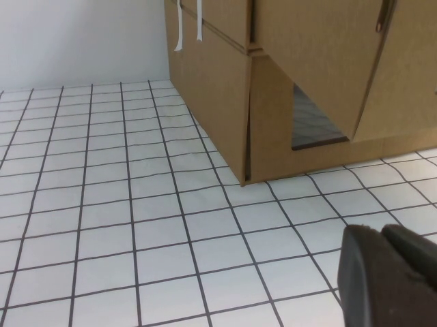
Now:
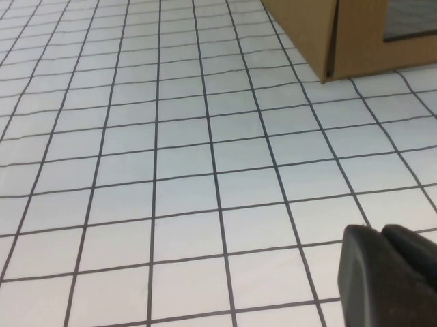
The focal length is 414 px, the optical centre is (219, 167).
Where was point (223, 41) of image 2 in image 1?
[150, 144]
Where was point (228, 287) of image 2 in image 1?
out of view
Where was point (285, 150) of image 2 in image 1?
[207, 257]
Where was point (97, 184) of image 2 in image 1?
[10, 304]
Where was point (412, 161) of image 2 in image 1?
[323, 263]
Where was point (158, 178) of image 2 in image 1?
[76, 294]
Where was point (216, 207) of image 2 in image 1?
[136, 324]
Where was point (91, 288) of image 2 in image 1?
out of view
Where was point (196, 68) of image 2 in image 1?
[123, 171]
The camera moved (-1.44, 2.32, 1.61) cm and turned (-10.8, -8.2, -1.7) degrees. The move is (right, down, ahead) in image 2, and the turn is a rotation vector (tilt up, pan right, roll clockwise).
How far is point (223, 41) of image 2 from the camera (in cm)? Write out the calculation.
Same point in image 1: (150, 144)
Lens distortion: small
With the camera's turn undone = (150, 144) rotated by (10.8, 8.2, 1.7) degrees = (211, 63)
Disparity in y = 63 - 41 = 22 px
Pixels from centre = 63 - 167 = -104 px
Depth = (focal length * move down - pixels from centre * move ahead) / disparity = (414 * 2.32 - (-104) * 1.61) / 22 = (960.48 - (-167.44)) / 22 = 1127.92 / 22 = 51.3 cm
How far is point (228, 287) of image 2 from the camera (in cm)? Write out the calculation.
Same point in image 1: out of view, so can't triangulate
Estimated depth: about 25.0 cm
